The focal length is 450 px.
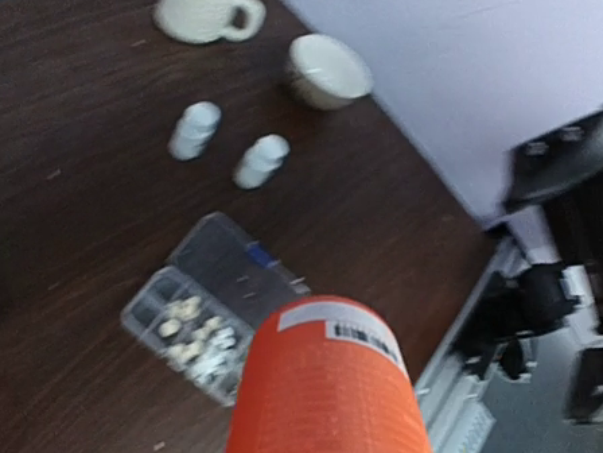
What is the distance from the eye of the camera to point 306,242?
511mm

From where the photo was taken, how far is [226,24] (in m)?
0.586

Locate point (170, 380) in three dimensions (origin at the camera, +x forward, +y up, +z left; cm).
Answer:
(36.3, -13.0, 11.4)

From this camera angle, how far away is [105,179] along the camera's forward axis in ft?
1.382

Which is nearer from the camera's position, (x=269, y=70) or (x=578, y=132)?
(x=578, y=132)

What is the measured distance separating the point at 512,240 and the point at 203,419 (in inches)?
24.61

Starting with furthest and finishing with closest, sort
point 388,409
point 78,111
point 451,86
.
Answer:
1. point 451,86
2. point 78,111
3. point 388,409

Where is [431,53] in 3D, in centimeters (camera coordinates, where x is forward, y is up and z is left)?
(70.1, 29.2, -21.2)

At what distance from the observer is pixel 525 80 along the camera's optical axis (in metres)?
0.624

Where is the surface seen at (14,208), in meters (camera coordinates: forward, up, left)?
(0.359, 0.022, 0.262)

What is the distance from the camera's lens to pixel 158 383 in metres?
0.356

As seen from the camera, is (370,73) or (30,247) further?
(370,73)

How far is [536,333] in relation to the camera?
0.514m

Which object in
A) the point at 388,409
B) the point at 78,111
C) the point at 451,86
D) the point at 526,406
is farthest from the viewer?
the point at 451,86

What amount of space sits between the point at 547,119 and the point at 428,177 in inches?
8.52

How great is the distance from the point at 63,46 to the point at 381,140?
465 mm

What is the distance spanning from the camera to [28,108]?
41.0 cm

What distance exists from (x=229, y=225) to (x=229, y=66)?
24.8 centimetres

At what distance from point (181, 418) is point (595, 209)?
1.124 ft

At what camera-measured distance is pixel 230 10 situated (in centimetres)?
55.6

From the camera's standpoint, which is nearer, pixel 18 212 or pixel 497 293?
pixel 18 212

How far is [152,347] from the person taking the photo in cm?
36.8

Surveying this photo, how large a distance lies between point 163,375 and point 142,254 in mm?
114
